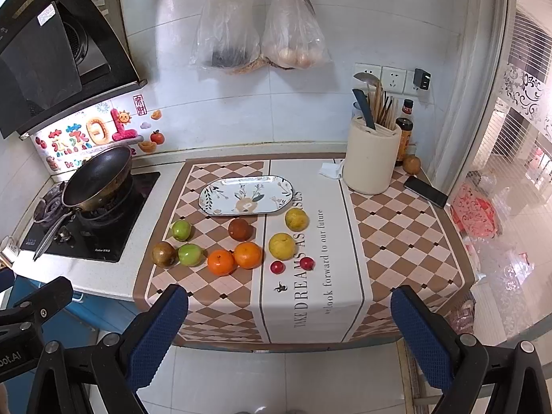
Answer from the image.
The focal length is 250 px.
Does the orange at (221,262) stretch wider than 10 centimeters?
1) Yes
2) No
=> 2
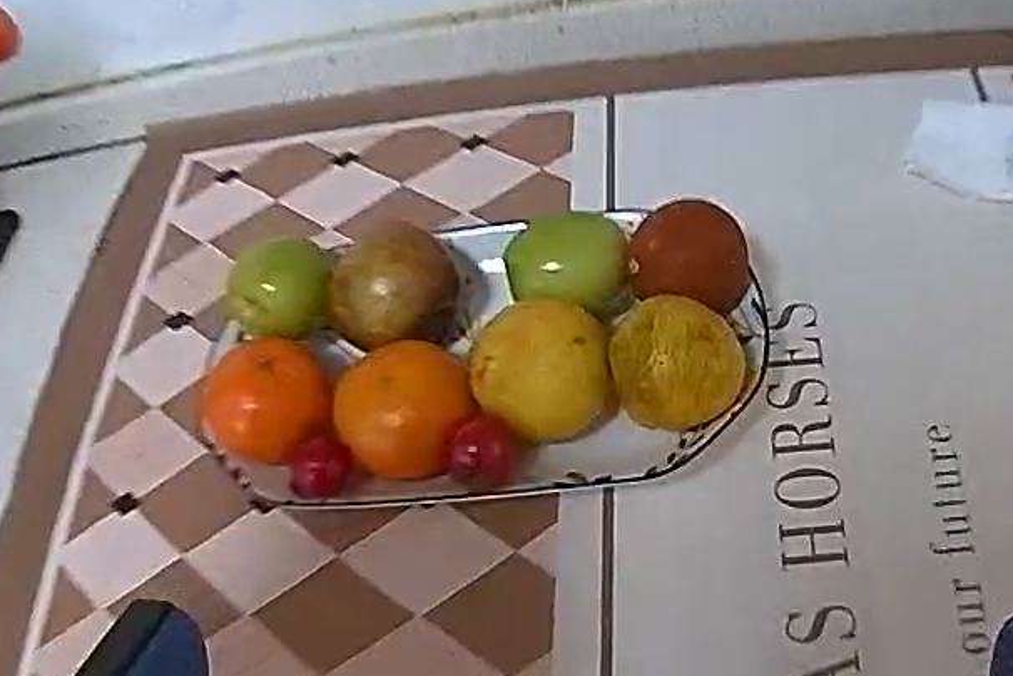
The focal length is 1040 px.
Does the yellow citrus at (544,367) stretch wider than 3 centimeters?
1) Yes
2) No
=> 1
